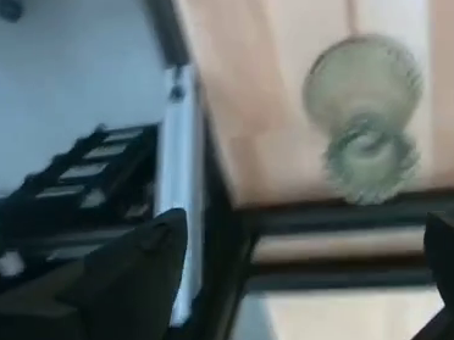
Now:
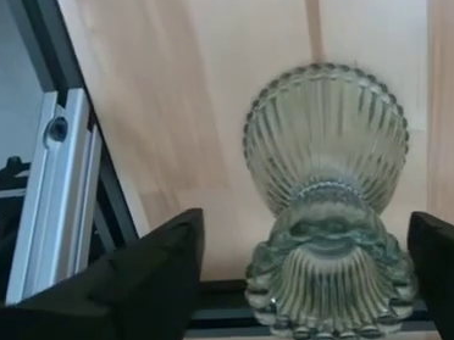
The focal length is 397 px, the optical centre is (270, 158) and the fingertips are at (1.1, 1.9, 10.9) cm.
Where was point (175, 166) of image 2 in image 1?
[254, 116]
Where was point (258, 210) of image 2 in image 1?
[311, 144]
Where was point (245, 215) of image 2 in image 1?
[301, 149]
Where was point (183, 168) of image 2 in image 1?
[260, 118]
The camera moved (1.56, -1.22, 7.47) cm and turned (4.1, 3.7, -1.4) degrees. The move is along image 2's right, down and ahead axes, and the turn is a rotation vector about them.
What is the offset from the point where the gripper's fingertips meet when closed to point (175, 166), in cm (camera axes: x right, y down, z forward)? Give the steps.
In image 1: (254, 116)
Lens distortion: small
Without the rotation = (254, 116) rotated by (-4.1, -3.7, 1.4) degrees = (229, 144)
Parallax in x = 229 − 175 = 54 px
Pixels from centre = 229 − 270 = -41 px
Depth = (focal length × move right − pixels from centre × move ahead) ÷ parallax = (397 × 1.56 − (-41) × 7.47) ÷ 54 = (619.32 − (-306.27)) ÷ 54 = 925.59 ÷ 54 = 17.1 cm
Right of the camera = (x − centre x) × depth ÷ focal length = (175 − 270) × 17.1 ÷ 397 = -4.1 cm
Down from the camera = (y − centre y) × depth ÷ focal length = (166 − 158) × 17.1 ÷ 397 = 0.3 cm
From the fingertips = (right, down, depth) − fingertips = (-4.1, 0.3, 17.1) − (1.1, 1.9, 10.9) = (-5.2, -1.6, 6.2) cm
Would the fingertips close on that exact spot? no
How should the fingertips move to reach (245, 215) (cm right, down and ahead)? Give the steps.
In image 1: (301, 149)
Lens distortion: small
Without the rotation = (301, 149) rotated by (-4.1, -3.7, 1.4) degrees = (275, 178)
Parallax in y = 178 − 215 = -37 px
Pixels from centre = 178 − 158 = 20 px
Depth = (focal length × move down − pixels from centre × move ahead) ÷ parallax = (397 × (-1.22) − 20 × 7.47) ÷ (-37) = (-484.34 − 149.4) ÷ (-37) = -633.74 ÷ (-37) = 17.1 cm
Right of the camera = (x − centre x) × depth ÷ focal length = (245 − 270) × 17.1 ÷ 397 = -1.1 cm
Down from the camera = (y − centre y) × depth ÷ focal length = (215 − 158) × 17.1 ÷ 397 = 2.5 cm
From the fingertips = (right, down, depth) − fingertips = (-1.1, 2.5, 17.1) − (1.1, 1.9, 10.9) = (-2.2, 0.6, 6.2) cm
Would the fingertips close on that exact spot? no
